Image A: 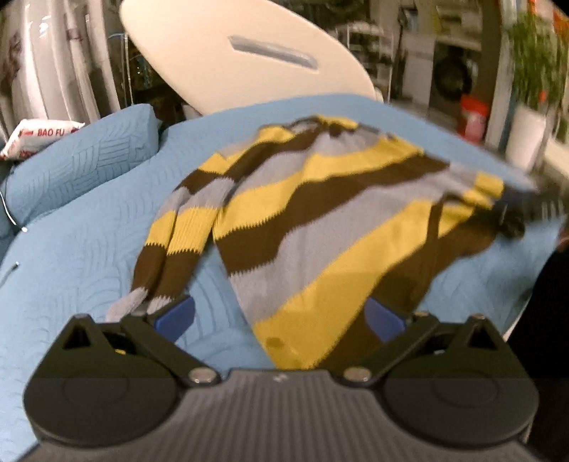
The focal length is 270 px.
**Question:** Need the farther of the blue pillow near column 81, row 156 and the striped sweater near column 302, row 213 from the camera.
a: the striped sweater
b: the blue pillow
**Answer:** b

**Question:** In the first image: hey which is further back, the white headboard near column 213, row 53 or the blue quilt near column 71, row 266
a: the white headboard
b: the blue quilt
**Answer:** a

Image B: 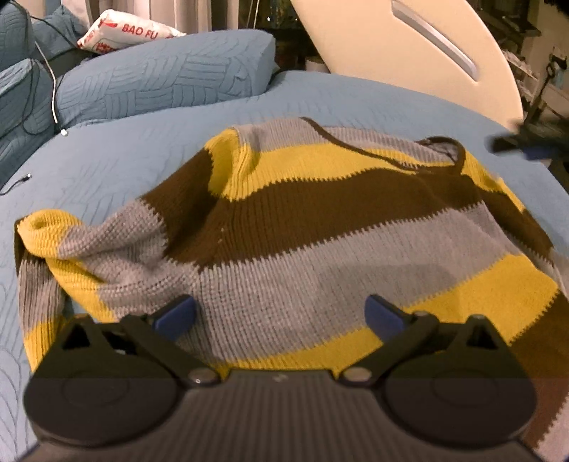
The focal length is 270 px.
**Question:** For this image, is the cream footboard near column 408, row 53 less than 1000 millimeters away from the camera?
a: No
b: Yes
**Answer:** b

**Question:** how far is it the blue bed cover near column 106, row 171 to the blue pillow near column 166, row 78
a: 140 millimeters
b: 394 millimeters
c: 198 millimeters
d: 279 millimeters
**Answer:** d

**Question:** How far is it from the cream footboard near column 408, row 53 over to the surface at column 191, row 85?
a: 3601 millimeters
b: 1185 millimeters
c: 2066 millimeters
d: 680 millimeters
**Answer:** d

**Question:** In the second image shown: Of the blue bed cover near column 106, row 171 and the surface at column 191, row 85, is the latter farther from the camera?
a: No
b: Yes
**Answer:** b

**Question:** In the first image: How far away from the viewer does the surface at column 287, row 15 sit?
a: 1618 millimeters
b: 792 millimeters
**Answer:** b

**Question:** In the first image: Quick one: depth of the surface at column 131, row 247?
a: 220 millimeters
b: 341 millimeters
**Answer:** b

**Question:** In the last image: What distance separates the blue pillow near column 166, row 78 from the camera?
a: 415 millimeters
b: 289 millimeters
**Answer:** a

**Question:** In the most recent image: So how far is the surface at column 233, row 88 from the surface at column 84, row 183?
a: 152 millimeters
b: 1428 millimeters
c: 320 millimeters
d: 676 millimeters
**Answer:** c

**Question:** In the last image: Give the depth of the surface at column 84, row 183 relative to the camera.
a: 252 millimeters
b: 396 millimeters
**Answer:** a

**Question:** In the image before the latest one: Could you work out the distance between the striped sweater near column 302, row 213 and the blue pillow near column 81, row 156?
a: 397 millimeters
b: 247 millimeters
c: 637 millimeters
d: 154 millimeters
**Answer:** c

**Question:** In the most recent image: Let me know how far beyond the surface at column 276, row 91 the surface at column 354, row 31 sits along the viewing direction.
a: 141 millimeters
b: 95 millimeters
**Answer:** a

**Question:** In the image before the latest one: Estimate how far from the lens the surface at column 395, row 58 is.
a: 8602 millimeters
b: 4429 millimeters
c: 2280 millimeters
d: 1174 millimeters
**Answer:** c

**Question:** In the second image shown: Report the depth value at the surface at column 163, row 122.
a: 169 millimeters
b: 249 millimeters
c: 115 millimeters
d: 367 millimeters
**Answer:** d

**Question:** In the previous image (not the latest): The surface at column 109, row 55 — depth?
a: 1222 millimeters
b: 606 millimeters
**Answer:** a

